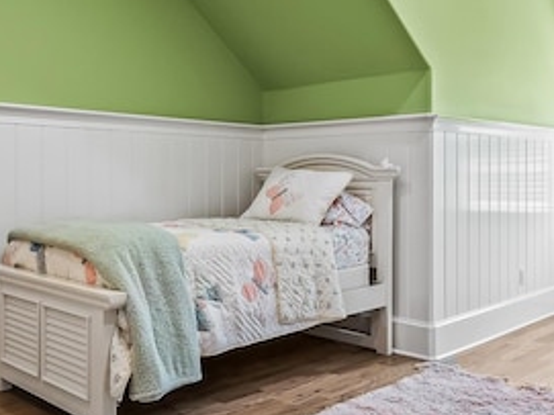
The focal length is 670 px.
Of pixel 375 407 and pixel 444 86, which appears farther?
pixel 444 86

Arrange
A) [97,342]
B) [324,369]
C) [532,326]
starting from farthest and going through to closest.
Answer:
[532,326] → [324,369] → [97,342]

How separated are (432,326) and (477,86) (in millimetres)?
1544

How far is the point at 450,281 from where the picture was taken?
411 centimetres

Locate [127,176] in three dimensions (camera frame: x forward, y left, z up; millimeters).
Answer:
(3847, 876, 180)

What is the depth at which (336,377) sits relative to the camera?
3.55 metres

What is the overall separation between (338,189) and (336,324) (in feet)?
2.89

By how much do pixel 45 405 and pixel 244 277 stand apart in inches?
41.1

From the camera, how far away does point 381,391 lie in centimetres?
329

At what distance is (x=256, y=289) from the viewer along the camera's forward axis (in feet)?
10.2

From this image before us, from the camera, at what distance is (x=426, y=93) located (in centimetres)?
398

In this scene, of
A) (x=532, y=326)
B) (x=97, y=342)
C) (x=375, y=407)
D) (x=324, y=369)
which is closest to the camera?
(x=97, y=342)

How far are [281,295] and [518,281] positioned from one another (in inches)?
89.0

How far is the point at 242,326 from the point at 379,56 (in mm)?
1903

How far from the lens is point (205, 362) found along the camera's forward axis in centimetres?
369

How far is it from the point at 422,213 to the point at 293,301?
1077mm

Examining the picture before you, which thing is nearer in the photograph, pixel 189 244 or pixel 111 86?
pixel 189 244

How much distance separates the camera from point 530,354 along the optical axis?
4.12 metres

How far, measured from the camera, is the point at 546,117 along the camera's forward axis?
206 inches

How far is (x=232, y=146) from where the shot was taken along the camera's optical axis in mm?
4552

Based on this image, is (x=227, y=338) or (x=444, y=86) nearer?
(x=227, y=338)

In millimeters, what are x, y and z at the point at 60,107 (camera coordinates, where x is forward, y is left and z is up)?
(3468, 1165, 538)

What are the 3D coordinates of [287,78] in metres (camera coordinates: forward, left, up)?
(4.58, -0.05, 0.88)
